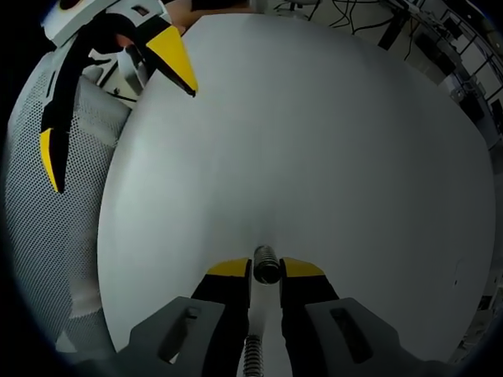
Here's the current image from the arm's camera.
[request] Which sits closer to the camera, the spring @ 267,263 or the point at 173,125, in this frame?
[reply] spring @ 267,263
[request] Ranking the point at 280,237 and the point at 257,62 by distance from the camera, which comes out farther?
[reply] point at 257,62
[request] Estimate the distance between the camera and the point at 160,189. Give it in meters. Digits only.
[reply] 0.151
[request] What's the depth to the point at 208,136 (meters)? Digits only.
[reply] 0.161
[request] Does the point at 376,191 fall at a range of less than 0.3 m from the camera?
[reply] yes
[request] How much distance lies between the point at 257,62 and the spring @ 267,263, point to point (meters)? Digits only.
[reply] 0.226
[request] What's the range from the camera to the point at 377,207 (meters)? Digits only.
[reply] 0.144
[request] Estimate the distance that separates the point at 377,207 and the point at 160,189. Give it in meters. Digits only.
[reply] 0.216
